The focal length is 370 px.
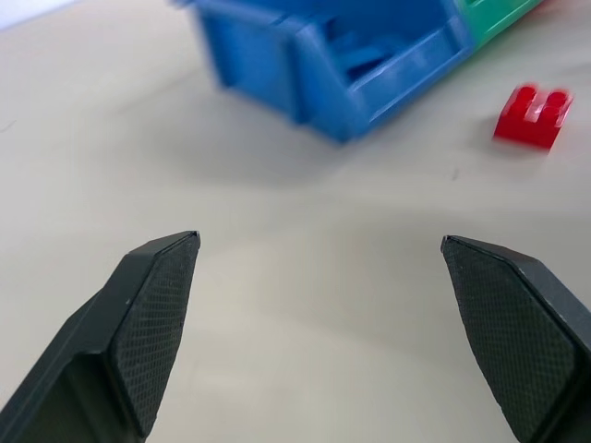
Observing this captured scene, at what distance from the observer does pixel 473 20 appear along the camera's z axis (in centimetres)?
23.7

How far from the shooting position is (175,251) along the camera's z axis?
0.277 ft

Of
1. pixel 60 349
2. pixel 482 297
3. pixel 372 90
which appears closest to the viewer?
pixel 60 349

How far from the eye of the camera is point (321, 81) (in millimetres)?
209

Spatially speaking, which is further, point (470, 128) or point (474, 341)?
point (470, 128)

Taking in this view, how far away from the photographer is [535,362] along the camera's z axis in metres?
0.065

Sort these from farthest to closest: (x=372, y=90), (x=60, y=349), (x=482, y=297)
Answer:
(x=372, y=90)
(x=482, y=297)
(x=60, y=349)

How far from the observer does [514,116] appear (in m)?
0.214

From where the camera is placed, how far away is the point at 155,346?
7.1cm

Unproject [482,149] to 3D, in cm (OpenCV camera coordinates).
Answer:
(11.6, -4.5, 22.3)

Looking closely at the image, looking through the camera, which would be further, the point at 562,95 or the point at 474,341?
the point at 562,95

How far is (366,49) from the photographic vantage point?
27.6 centimetres

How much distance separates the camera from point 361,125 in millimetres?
204

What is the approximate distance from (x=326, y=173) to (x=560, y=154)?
0.137 metres

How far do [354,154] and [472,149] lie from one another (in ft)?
0.239

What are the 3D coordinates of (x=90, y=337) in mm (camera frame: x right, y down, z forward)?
(-33, 18, 58)

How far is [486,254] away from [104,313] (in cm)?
7.9

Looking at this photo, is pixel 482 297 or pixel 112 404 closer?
pixel 112 404

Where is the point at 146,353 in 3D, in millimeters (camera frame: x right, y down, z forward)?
(-28, 24, 67)

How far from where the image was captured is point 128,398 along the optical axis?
0.061 meters

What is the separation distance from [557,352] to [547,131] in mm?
196
